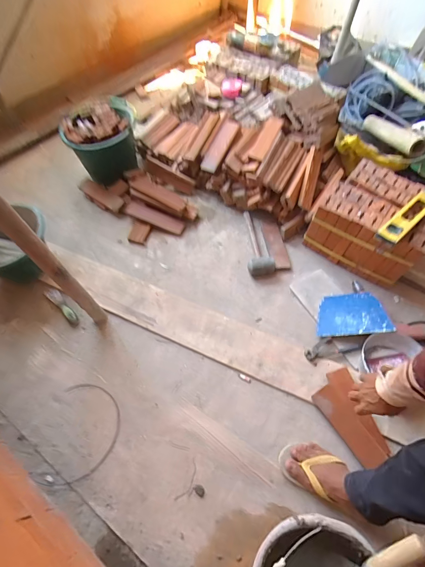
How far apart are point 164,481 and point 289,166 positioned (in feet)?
3.633

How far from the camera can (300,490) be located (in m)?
0.751

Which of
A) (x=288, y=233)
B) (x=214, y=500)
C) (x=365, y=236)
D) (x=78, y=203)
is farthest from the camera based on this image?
(x=78, y=203)

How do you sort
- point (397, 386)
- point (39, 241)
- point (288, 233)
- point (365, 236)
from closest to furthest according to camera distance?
point (397, 386) < point (39, 241) < point (365, 236) < point (288, 233)

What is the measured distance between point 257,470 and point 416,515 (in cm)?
35.2

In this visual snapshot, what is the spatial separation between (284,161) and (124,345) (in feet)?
2.915

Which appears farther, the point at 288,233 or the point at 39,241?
the point at 288,233

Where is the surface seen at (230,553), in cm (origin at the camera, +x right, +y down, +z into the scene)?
(4.2, 62.6, 68.9)

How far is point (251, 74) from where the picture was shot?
1347 millimetres

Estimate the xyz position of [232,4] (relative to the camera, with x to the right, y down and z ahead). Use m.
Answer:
(0.136, -1.895, 2.016)

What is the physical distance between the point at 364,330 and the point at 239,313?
39.0 cm

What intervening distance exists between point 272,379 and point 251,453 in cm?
20.6

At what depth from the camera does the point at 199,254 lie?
44.64 inches

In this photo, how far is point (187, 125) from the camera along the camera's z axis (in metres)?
1.309

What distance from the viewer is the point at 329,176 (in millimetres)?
1200

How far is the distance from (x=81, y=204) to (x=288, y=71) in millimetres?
1102

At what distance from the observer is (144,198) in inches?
46.61

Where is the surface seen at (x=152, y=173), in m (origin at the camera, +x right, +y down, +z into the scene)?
(-0.255, -0.468, 1.262)

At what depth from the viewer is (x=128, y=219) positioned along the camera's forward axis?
1201 mm

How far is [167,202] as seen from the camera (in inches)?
46.31

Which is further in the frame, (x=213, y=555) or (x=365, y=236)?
(x=365, y=236)

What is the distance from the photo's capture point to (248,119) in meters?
1.251
